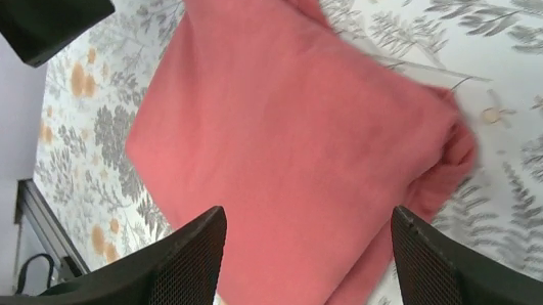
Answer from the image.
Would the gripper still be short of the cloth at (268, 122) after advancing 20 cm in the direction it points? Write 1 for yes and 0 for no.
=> 0
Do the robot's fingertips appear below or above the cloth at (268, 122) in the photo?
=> below
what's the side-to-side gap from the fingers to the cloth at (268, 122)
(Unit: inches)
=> left: 1.1 in
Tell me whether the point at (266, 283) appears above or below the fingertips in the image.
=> below
